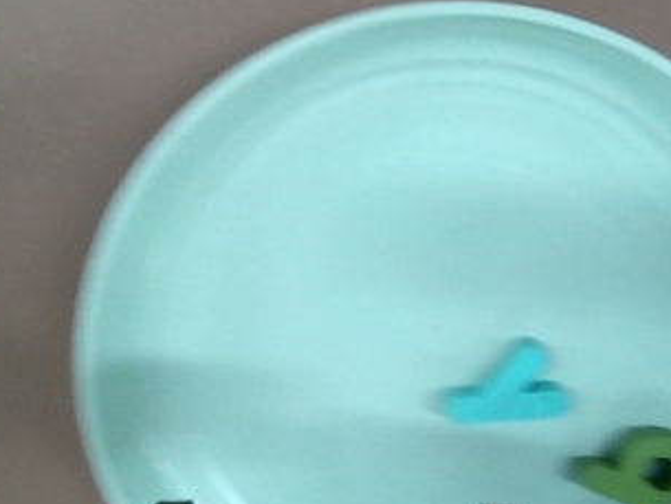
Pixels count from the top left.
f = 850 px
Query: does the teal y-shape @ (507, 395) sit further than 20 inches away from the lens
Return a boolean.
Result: False
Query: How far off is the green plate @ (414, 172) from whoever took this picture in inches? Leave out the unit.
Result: 9.0
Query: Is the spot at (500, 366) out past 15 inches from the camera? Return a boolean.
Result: False
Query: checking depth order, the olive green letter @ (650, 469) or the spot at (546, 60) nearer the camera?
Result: spot at (546, 60)
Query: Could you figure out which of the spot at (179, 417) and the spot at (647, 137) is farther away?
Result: spot at (179, 417)
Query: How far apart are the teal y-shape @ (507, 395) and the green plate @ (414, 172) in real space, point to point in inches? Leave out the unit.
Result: 2.7
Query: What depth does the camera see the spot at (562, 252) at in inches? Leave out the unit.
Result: 9.1
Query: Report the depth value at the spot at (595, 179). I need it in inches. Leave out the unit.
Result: 8.8
